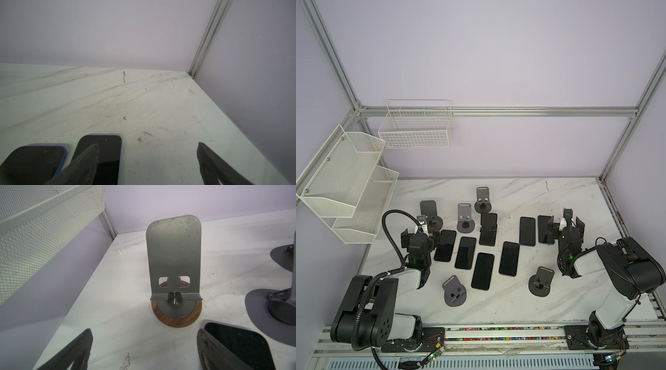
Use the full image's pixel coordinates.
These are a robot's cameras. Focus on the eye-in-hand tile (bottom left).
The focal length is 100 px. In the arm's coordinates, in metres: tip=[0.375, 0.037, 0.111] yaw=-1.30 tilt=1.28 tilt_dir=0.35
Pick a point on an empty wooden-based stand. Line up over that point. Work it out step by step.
Empty wooden-based stand: pixel (175, 287)
Spot straight below the gripper: (160, 358)
Error right in the image ≈ 0.039 m
Error up in the image ≈ 0.063 m
Image right, in the arm's axes = (cos(yaw), sin(yaw)) = (cos(-1.30), sin(-1.30)) = (0.267, -0.964)
Image up, in the arm's axes = (-sin(yaw), cos(yaw)) = (0.964, 0.267)
Move = error right * image right + error up * image up = 0.039 * (0.267, -0.964) + 0.063 * (0.964, 0.267) = (0.071, -0.021) m
New position = tip + move = (0.375, 0.037) + (0.071, -0.021) = (0.446, 0.016) m
Distance to move = sqrt(0.071^2 + (-0.021)^2) = 0.074 m
Lined up before the move (within 0.02 m)? 0.074 >= 0.02, so no
